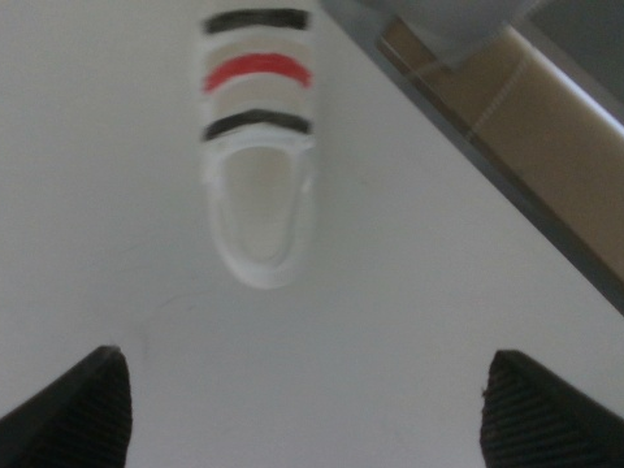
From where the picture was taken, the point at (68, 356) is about 26 cm away.
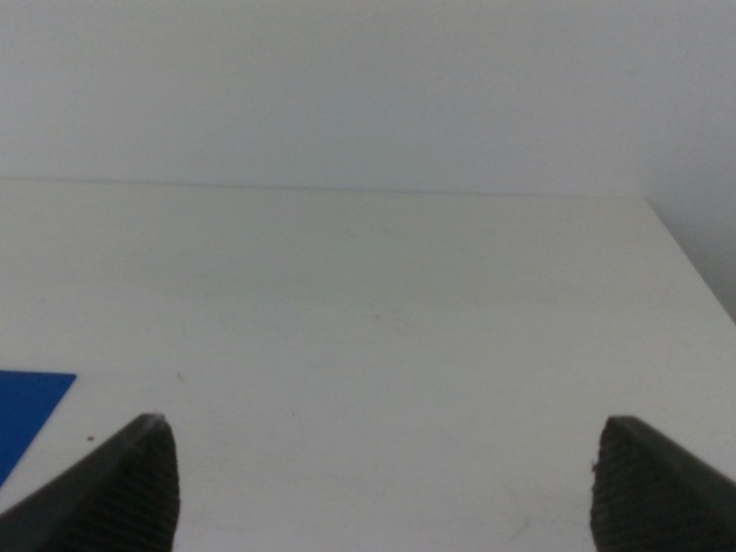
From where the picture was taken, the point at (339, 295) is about 47 cm away.
